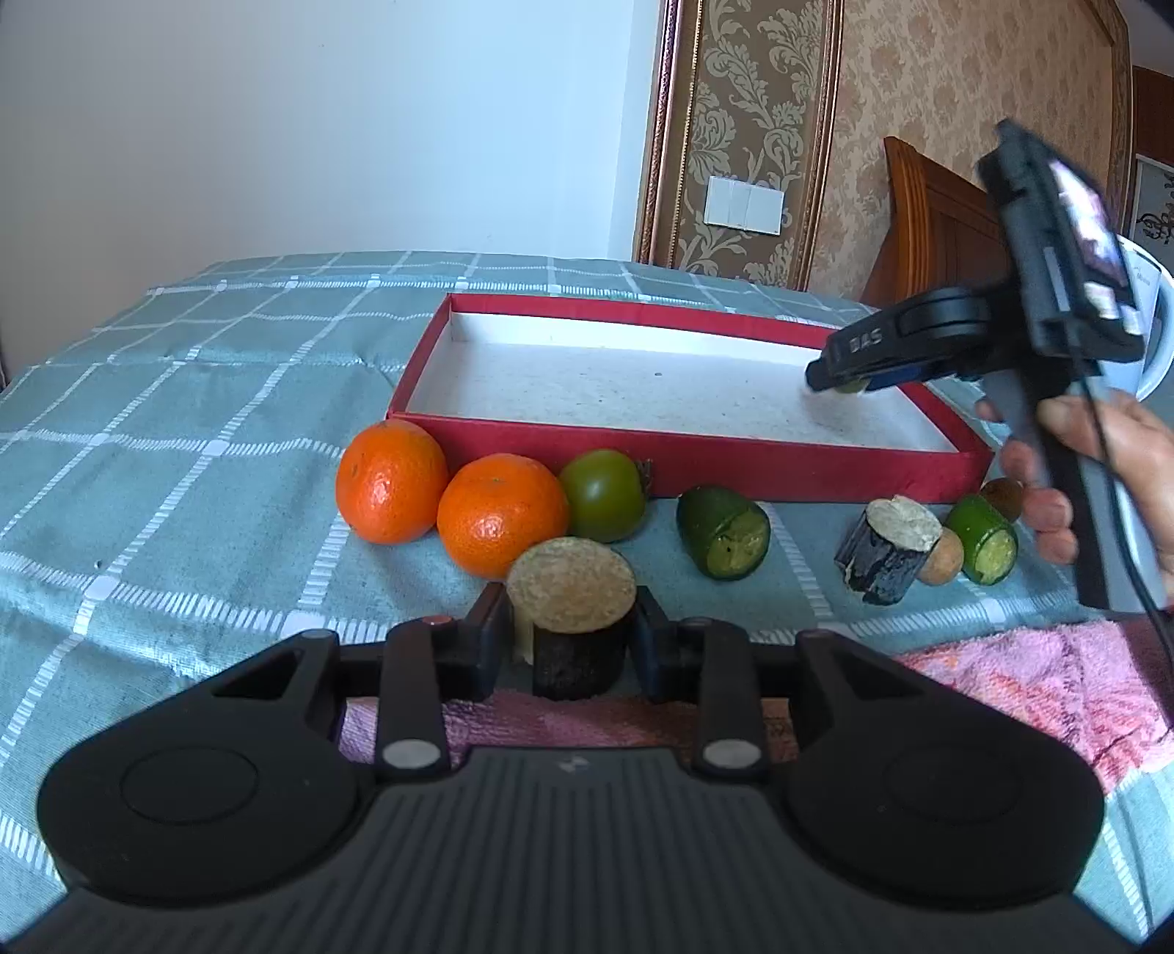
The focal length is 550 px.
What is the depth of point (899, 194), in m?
0.949
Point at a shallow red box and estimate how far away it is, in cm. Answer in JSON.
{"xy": [690, 459], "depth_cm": 22.3}
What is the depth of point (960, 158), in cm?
103.0
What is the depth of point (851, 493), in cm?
23.9
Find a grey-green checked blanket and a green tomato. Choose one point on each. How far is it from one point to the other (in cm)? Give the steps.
Grey-green checked blanket: at (184, 456), depth ≈ 22.1 cm
Green tomato: at (604, 496), depth ≈ 19.1 cm
Offset in the image plane ≈ 20.3 cm
Depth offset = 22.1 - 19.1 = 3.0 cm
Total distance = √(offset in the image plane² + depth offset²) = √(20.3² + 3.0²) = 20.5 cm
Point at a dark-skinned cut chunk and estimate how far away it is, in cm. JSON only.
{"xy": [885, 551], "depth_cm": 17.8}
